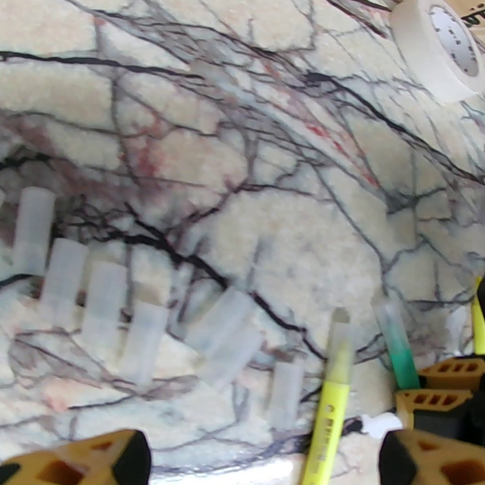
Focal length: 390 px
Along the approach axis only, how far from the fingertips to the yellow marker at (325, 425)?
About 7.7 cm.
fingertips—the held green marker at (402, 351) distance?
About 18.1 cm.
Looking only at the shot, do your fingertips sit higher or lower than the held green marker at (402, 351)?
Lower.
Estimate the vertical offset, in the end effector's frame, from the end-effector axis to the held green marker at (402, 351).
Down 8.4 cm.
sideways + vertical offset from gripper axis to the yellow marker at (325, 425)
Right 4.3 cm, then down 9.6 cm.
